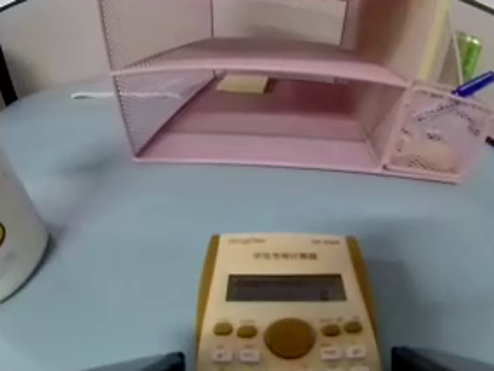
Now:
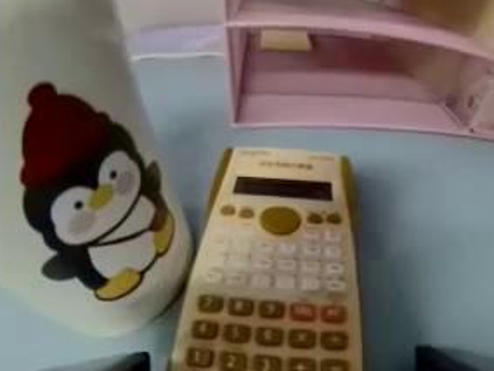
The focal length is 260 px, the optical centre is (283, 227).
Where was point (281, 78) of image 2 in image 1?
[212, 119]
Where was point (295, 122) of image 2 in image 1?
[188, 159]
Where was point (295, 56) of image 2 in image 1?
[242, 98]
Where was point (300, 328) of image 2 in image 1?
moved
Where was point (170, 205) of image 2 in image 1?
[2, 219]
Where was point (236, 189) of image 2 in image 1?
moved
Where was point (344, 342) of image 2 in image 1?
moved
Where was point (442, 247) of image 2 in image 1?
hidden
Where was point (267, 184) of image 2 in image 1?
moved
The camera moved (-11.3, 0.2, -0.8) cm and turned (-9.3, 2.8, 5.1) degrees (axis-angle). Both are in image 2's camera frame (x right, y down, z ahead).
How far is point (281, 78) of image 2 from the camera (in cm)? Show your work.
Match in image 1: (212, 119)
Lens distortion: too large to triangulate
Depth by eye ≈ 27.0 cm
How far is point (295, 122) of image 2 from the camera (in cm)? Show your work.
Match in image 1: (188, 159)
Lens distortion: too large to triangulate
Depth by eye ≈ 21.3 cm
